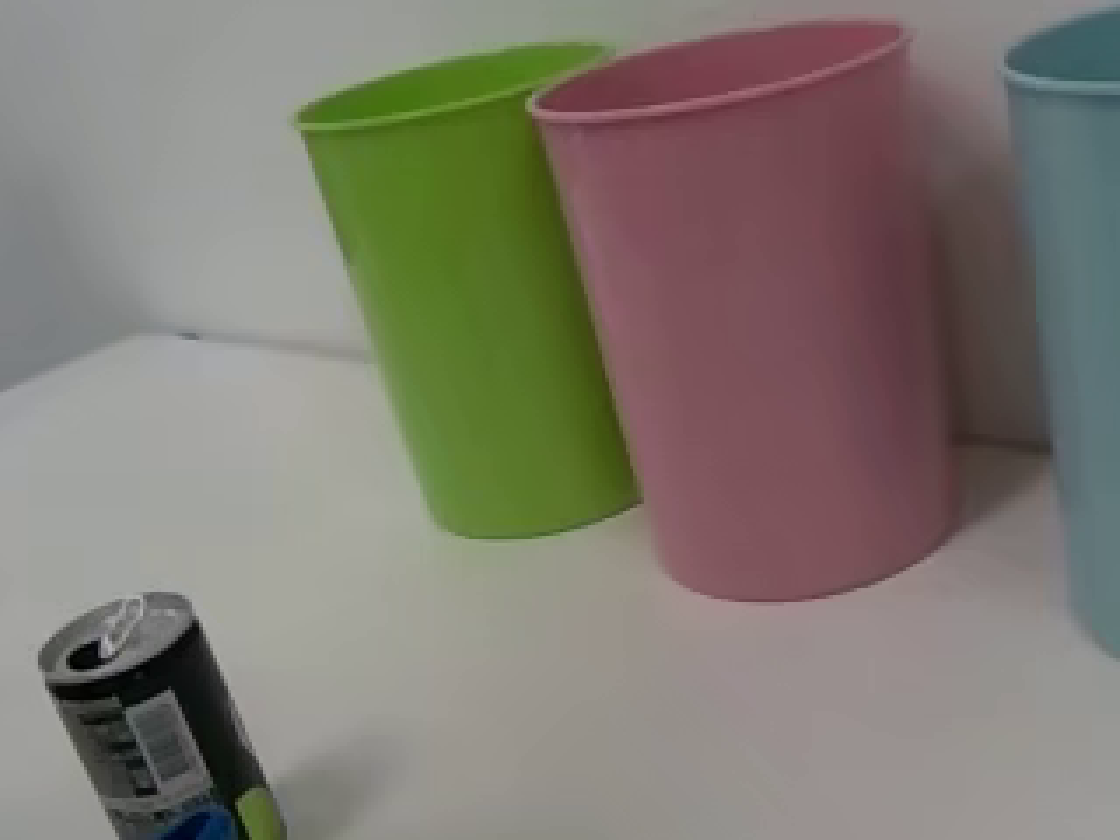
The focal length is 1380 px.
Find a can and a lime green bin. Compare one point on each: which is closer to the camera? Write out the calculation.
Can: pixel (145, 701), depth ~ 45.5 cm
Lime green bin: pixel (456, 243), depth ~ 63.8 cm
Depths: 45.5 < 63.8
Closer to the camera: can
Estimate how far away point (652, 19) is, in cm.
70.9
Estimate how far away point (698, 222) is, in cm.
53.3
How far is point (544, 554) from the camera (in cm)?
68.9
